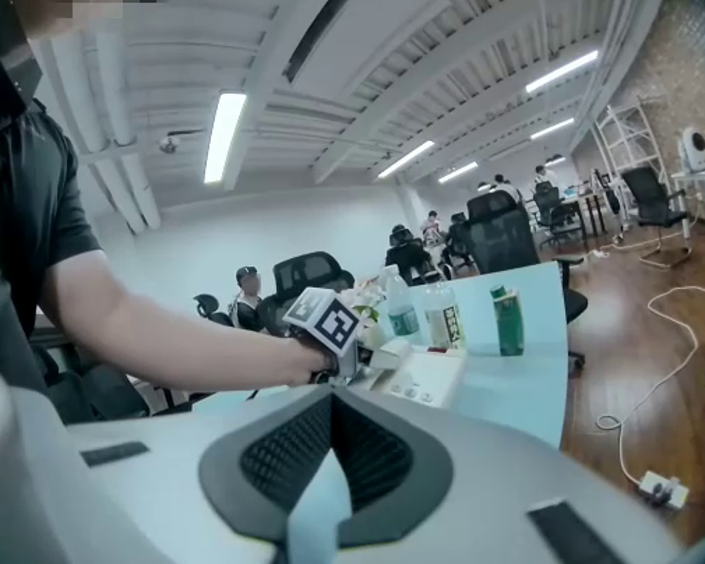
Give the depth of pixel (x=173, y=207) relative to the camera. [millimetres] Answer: 2152 mm
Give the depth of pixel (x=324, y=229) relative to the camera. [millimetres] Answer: 3376 mm
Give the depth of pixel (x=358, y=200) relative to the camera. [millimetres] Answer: 3831 mm
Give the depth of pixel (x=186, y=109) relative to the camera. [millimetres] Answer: 1285 mm
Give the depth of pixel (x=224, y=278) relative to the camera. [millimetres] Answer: 2468 mm
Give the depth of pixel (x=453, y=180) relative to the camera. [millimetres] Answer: 4602 mm
